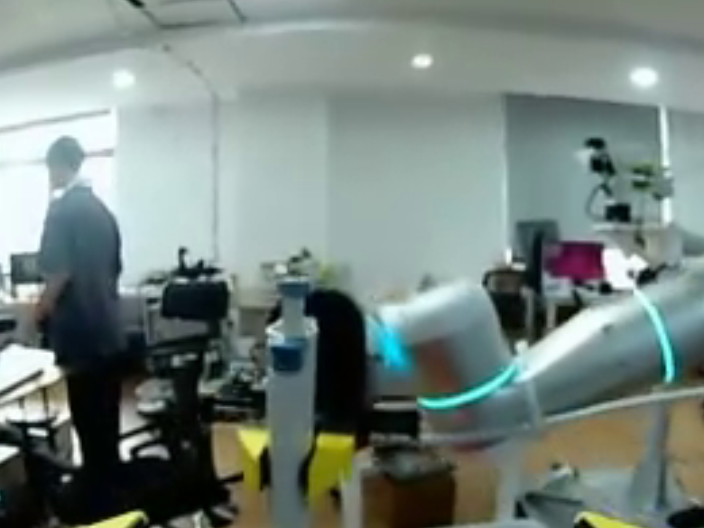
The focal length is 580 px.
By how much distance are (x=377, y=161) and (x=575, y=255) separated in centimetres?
196.7

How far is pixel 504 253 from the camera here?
16.214 feet

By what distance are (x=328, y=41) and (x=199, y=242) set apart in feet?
7.140

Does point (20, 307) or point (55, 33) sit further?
point (20, 307)

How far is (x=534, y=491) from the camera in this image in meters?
2.192

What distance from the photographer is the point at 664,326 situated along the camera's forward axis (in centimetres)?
48.8

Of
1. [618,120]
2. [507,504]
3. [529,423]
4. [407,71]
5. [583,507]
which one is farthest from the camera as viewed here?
[618,120]

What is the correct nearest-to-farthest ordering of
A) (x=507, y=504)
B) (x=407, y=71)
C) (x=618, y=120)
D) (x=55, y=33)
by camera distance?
(x=507, y=504) → (x=55, y=33) → (x=407, y=71) → (x=618, y=120)

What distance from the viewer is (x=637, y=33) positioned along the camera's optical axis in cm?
340.6

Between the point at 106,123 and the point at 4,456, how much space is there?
376.1 cm

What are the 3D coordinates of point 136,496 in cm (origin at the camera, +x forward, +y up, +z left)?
(138.3, -61.8, 58.4)

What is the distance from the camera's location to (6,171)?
5.263 metres

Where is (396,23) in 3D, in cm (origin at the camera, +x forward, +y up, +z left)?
(344.1, 154.3, -27.9)

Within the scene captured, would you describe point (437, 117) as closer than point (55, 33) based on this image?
No

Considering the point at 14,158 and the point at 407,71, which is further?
the point at 14,158

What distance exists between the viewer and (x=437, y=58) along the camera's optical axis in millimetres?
4065

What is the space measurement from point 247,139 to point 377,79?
123.9cm

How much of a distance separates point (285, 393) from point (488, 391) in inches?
11.35

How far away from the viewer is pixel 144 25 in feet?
11.167

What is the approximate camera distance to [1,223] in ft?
17.303

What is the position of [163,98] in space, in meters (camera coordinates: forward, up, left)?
(4.902, 1.524, 1.702)

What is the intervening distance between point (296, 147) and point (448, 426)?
15.076 ft

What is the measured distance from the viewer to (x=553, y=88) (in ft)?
15.293
